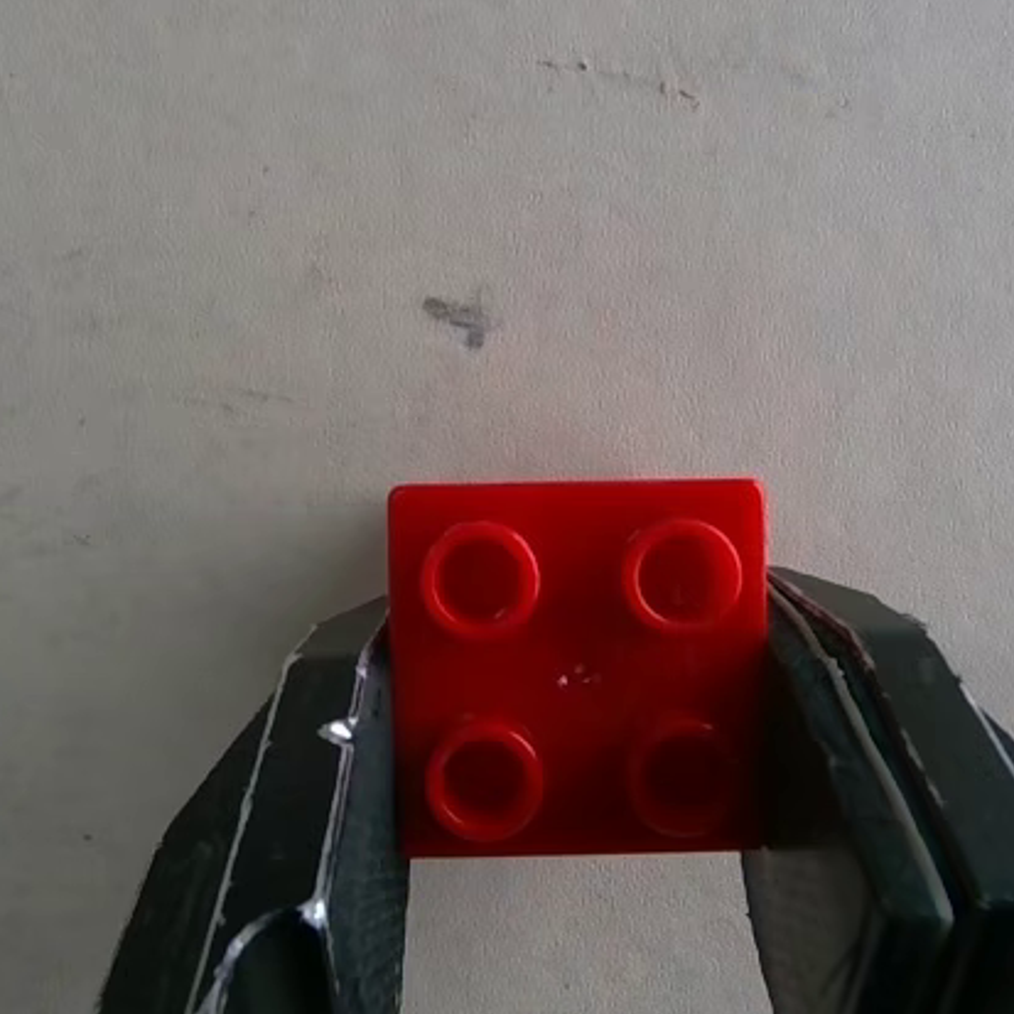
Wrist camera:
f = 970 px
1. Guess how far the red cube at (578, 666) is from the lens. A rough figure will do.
Approximately 8 centimeters
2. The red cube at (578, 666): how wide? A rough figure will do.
Approximately 3 centimeters
